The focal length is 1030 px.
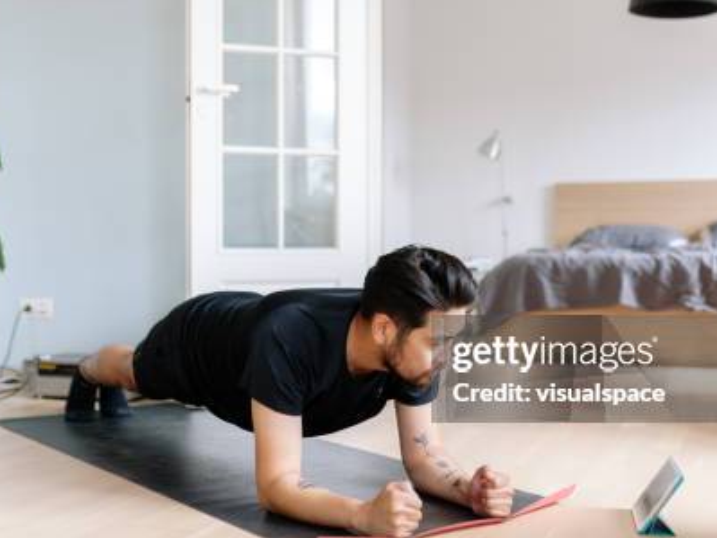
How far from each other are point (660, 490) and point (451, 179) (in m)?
5.85

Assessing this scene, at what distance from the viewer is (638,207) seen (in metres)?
7.34

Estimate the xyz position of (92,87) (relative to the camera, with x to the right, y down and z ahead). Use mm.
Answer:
(-1177, -803, 4529)

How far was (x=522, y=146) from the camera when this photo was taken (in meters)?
7.66

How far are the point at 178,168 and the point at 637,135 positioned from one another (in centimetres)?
406

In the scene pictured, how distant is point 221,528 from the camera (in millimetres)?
2082

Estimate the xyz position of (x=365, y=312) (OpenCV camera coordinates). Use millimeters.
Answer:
(14, 85, 2038)

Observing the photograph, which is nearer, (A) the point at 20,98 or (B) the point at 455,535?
(B) the point at 455,535

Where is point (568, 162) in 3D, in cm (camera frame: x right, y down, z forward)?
(153, -77, 757)

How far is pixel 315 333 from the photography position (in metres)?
2.08

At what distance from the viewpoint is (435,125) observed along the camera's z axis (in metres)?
7.89

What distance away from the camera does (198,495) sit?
236 centimetres

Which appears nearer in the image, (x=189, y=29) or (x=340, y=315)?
(x=340, y=315)

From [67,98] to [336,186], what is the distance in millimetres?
1338

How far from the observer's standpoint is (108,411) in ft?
11.2

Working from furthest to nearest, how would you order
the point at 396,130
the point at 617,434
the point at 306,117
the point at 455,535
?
the point at 396,130 → the point at 306,117 → the point at 617,434 → the point at 455,535

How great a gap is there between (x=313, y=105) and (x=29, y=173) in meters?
1.37

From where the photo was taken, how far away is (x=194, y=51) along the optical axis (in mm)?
3933

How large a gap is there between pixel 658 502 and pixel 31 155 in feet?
11.1

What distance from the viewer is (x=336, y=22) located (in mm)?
4127

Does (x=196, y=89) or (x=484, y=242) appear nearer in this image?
(x=196, y=89)

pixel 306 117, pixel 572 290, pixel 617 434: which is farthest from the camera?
pixel 572 290

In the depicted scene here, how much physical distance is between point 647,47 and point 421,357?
19.8ft
